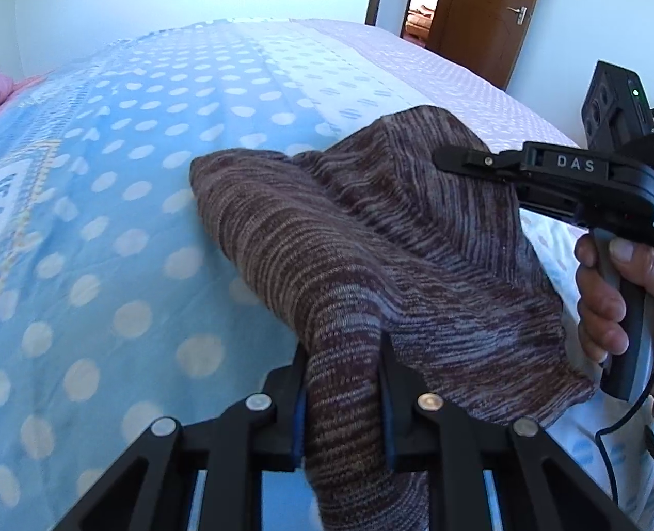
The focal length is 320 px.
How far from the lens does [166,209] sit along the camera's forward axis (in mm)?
247

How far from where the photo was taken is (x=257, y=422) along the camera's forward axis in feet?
0.23

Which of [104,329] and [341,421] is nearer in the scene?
[341,421]

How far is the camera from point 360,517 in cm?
7.4

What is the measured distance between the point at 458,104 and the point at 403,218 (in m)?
0.44

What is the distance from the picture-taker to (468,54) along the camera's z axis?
1.93 meters

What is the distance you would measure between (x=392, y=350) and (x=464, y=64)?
2747 millimetres

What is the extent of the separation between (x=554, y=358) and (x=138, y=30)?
2.26 meters

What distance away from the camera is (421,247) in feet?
0.56

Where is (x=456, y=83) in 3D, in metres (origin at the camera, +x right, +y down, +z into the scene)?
(0.285, -0.409, 0.583)

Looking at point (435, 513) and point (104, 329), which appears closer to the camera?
point (435, 513)

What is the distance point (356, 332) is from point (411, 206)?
4.29 inches

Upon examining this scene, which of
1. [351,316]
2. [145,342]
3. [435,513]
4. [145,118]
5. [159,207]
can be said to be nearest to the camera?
[435,513]

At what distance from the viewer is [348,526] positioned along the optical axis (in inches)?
2.90

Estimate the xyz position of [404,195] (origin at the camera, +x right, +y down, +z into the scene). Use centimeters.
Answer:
(4.7, -4.2, 18.5)

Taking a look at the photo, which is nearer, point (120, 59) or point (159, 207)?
point (159, 207)

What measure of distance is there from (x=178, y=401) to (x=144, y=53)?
0.85 metres

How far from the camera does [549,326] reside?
162mm

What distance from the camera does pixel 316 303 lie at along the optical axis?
0.10m

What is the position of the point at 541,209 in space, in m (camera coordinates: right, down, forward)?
(0.160, -0.042, 0.195)

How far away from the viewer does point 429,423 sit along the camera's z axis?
0.07 meters

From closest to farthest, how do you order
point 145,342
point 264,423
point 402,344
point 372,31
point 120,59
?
point 264,423
point 402,344
point 145,342
point 120,59
point 372,31

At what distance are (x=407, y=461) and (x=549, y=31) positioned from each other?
2.50 m
